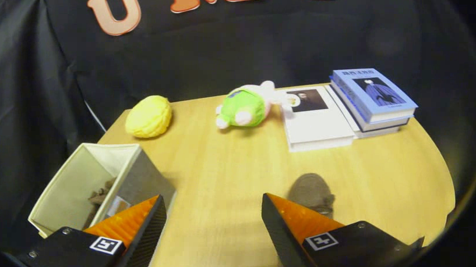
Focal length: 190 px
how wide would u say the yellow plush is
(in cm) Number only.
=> 14.8
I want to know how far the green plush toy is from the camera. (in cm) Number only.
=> 44.6
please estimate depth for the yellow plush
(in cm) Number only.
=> 56.0
